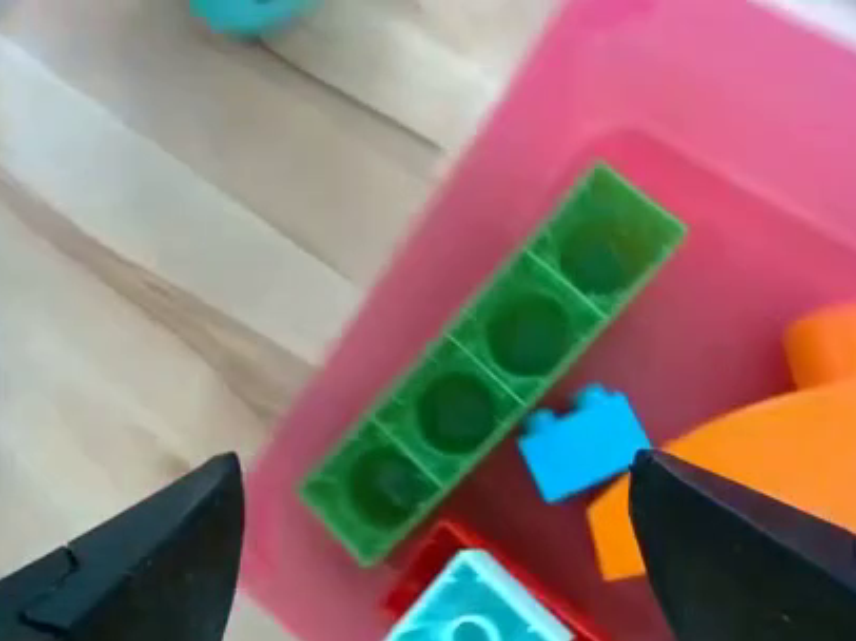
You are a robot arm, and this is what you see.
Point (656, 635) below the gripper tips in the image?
yes

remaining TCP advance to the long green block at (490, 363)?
8.9 cm

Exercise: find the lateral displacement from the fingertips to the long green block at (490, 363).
1.8 cm right

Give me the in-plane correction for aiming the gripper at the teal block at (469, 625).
0.9 cm right; 5.9 cm down

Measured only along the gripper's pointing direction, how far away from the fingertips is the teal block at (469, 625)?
3.9 cm

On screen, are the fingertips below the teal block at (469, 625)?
no

